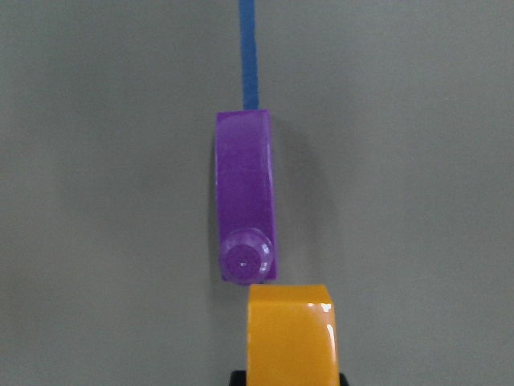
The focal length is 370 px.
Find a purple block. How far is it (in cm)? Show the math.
Location: (245, 200)
Edges: (241, 111), (249, 284)
Span in the image = sqrt((249 - 241)**2 + (284 - 111)**2) = 173 px
Real span ~ 9.4 cm
Distance from the camera = focal length * real span / span in the image = 370 * 9.4 / 173 = 20.1 cm
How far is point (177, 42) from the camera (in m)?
0.231
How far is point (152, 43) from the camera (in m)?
0.233
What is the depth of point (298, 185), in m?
0.230
